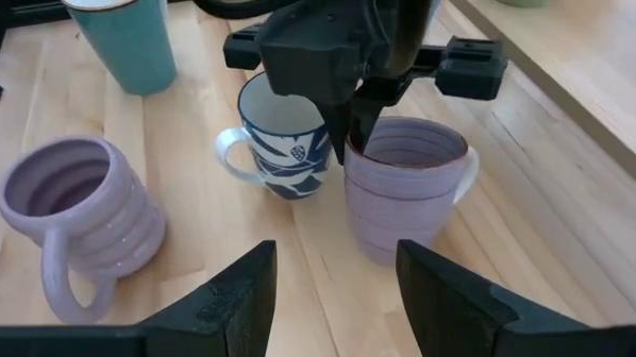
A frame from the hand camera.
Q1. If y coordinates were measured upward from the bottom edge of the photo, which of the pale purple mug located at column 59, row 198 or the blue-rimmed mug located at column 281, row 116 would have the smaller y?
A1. the pale purple mug

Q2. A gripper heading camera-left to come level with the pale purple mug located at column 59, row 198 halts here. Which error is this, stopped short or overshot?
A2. stopped short

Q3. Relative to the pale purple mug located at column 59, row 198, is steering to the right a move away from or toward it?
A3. away from

